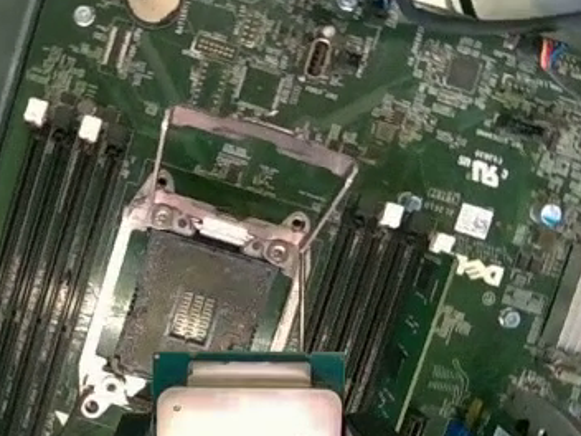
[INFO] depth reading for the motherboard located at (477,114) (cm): 26.5
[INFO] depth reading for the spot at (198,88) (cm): 24.9
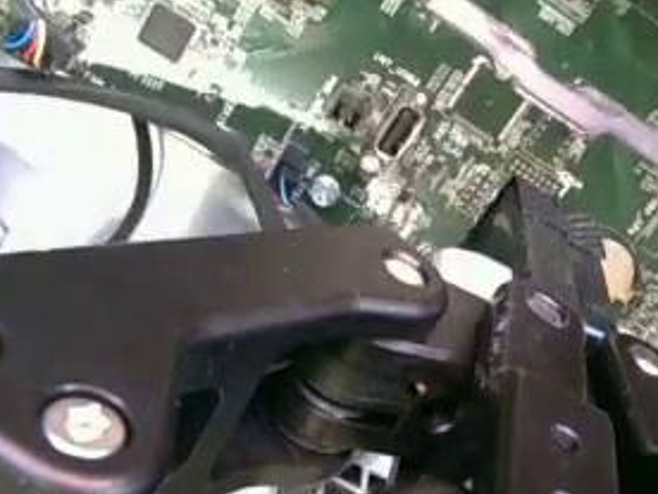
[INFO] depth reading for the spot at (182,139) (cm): 25.9
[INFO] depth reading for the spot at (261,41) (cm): 23.7
